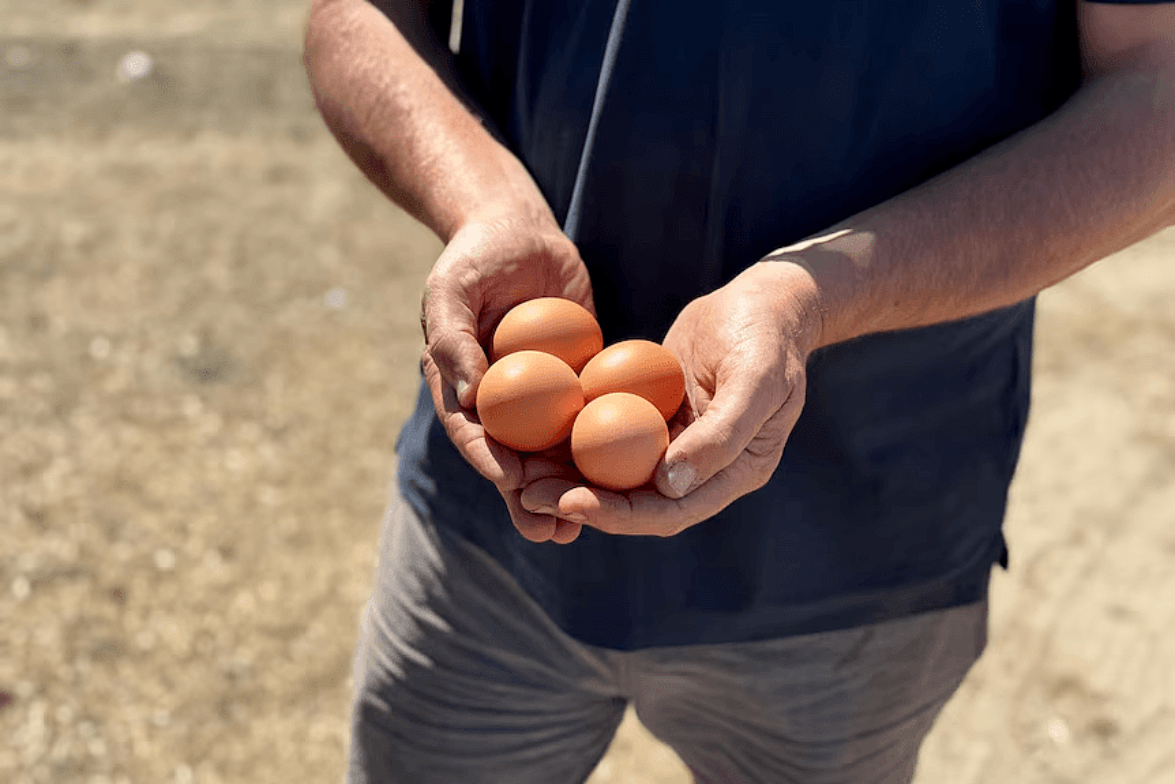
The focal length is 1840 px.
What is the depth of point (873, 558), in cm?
84.1
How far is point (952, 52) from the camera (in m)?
0.773
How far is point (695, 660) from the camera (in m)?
0.847
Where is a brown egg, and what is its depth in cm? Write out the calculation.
Position in the image: (548, 332)
Opposite edges: (494, 330), (603, 334)
Apparent size = √((603 − 494)² + (334 − 330)²) = 109 px
Real size ≈ 5.0 cm
Distance from the camera = focal length × real size / apparent size = 1840 × 5.0 / 109 = 84.4 cm
